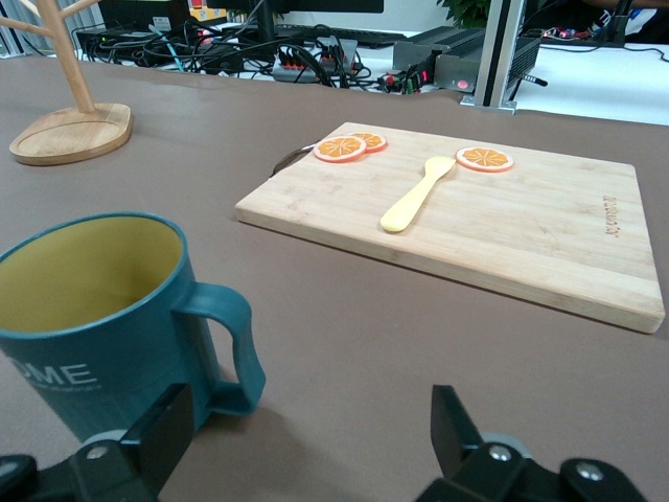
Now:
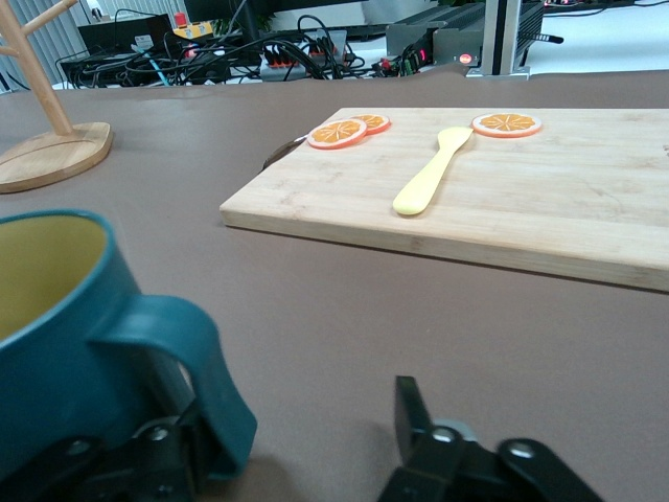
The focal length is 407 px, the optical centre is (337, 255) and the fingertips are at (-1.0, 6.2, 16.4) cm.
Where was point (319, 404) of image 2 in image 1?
[309, 371]
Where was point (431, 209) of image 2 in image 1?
[410, 229]
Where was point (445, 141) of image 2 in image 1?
[431, 169]
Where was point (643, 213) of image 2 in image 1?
[572, 252]
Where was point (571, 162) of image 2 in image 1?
[529, 201]
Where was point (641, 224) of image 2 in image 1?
[568, 260]
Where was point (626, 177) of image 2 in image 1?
[568, 219]
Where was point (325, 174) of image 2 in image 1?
[327, 185]
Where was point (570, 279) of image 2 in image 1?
[508, 297]
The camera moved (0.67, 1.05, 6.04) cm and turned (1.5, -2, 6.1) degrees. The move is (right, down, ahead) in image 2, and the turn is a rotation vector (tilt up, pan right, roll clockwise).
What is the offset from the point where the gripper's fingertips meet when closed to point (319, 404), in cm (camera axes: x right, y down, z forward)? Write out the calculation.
Match in image 1: (309, 371)
Lens distortion: small
With the camera's turn undone = (309, 371) rotated by (-1.5, 2, -6.1) degrees = (336, 384)
Parallax in y = 384 - 404 = -20 px
Pixels from centre = 384 - 255 = 129 px
Depth = (focal length · move down - pixels from centre · move ahead) / parallax = (407 · 1.05 - 129 · 6.04) / (-20) = (427.35 - 779.16) / (-20) = -351.81 / (-20) = 17.6 cm
Right of the camera = (x - centre x) · depth / focal length = (319 - 337) · 17.6 / 407 = -0.8 cm
Down from the camera = (y - centre y) · depth / focal length = (404 - 255) · 17.6 / 407 = 6.4 cm
Offset = (right, down, depth) - fingertips = (-0.8, 6.4, 17.6) - (-1.0, 6.2, 16.4) = (0.2, 0.2, 1.2) cm
If I closed now, would that point be between the fingertips? maybe
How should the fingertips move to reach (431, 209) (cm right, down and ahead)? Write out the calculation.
Match in image 1: (410, 229)
Lens distortion: small
With the camera's turn undone = (410, 229) rotated by (-1.5, 2, -6.1) degrees = (422, 231)
Parallax in y = 231 - 209 = 22 px
Pixels from centre = 231 - 255 = -24 px
Depth = (focal length · move down - pixels from centre · move ahead) / parallax = (407 · 1.05 - (-24) · 6.04) / 22 = (427.35 - (-144.96)) / 22 = 572.31 / 22 = 26.0 cm
Right of the camera = (x - centre x) · depth / focal length = (431 - 337) · 26.0 / 407 = 6.0 cm
Down from the camera = (y - centre y) · depth / focal length = (209 - 255) · 26.0 / 407 = -2.9 cm
Offset = (right, down, depth) - fingertips = (6.0, -2.9, 26.0) - (-1.0, 6.2, 16.4) = (7.0, -9.1, 9.6) cm
If I closed now, would that point be between the fingertips? no
